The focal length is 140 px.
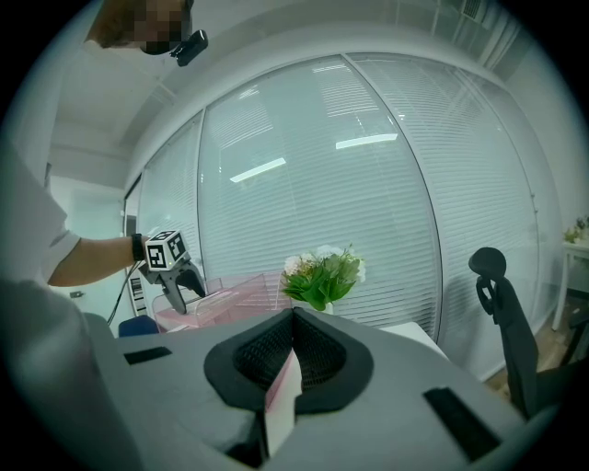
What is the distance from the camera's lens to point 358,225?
47.3 cm

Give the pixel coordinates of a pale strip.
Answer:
(282, 391)

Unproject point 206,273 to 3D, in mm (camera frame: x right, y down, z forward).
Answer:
(-467, 202, 648)

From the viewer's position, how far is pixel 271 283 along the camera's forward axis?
1.705 feet

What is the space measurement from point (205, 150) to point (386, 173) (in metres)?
1.00

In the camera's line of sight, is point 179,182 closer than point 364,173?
No

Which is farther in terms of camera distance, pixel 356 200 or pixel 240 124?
pixel 240 124

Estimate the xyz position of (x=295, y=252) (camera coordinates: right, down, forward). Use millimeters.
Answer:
(3, 65, 526)

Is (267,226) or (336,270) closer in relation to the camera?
(336,270)

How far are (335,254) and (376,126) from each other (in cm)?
59.8

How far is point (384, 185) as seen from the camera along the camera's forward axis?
1.488 ft

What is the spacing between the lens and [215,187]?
2.156 ft

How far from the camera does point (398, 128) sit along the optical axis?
1.435 feet

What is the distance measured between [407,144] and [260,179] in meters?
0.66

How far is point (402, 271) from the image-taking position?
0.42m

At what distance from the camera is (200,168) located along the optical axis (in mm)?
710

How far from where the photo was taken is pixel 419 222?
1.356ft

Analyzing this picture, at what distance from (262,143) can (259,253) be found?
52.9 cm
